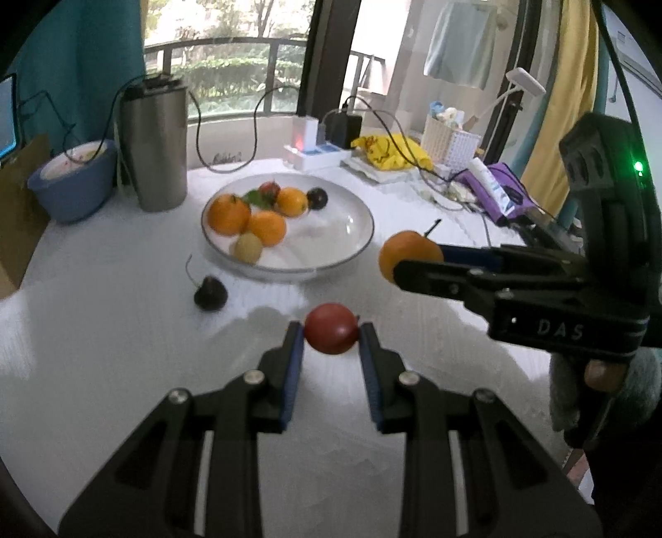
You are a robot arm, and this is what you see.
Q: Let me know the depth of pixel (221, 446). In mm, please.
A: about 48 millimeters
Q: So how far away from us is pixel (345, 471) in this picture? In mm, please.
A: about 118 millimeters
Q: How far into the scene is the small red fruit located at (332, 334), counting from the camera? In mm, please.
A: about 115 millimeters
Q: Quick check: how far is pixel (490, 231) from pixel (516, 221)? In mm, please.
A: about 101 millimeters
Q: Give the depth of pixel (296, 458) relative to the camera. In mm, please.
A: about 120 millimeters
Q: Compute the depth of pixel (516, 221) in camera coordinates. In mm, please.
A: about 379 millimeters
